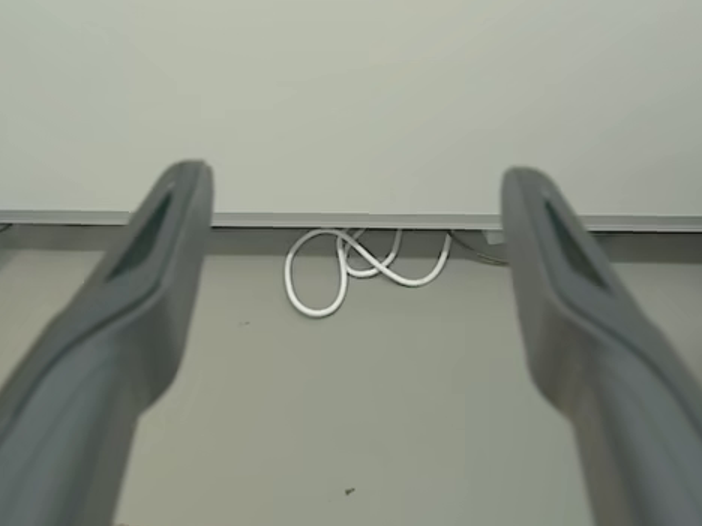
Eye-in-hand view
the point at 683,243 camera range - 87.2 centimeters
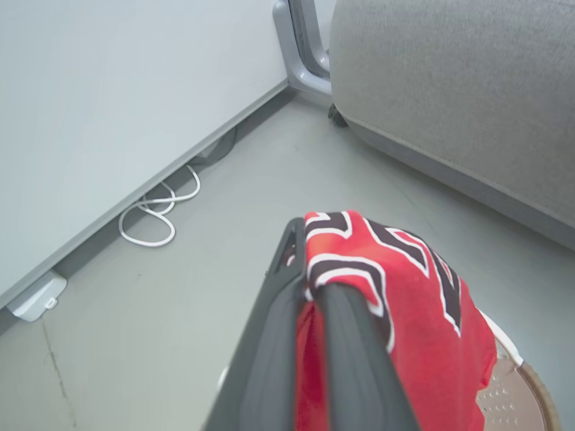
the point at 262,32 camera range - 61.6 centimeters
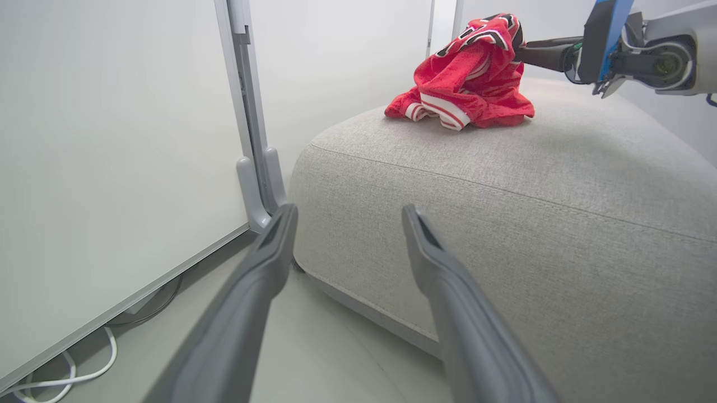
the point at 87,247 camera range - 40.2 centimeters
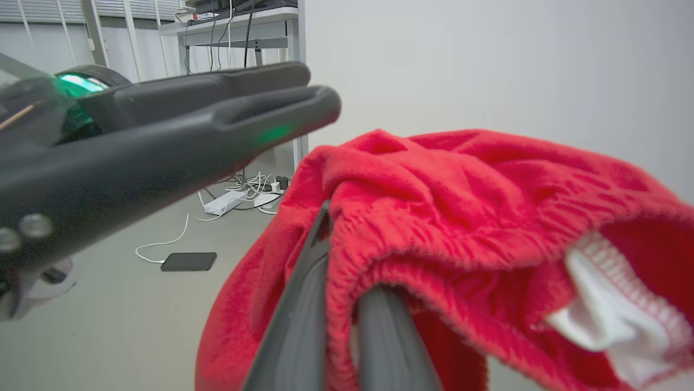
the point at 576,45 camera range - 41.2 centimeters
